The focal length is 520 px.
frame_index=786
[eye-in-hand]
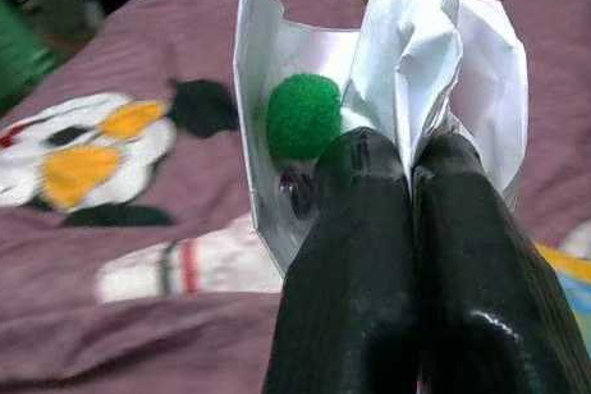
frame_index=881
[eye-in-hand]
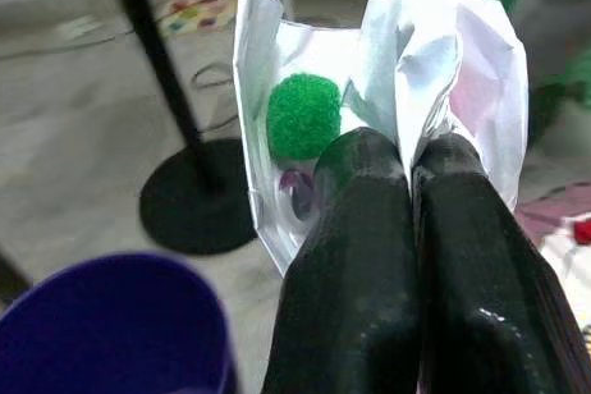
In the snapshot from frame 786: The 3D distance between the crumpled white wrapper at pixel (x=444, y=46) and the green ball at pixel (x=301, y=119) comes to 3 cm.
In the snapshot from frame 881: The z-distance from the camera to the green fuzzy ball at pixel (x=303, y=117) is 11 cm.
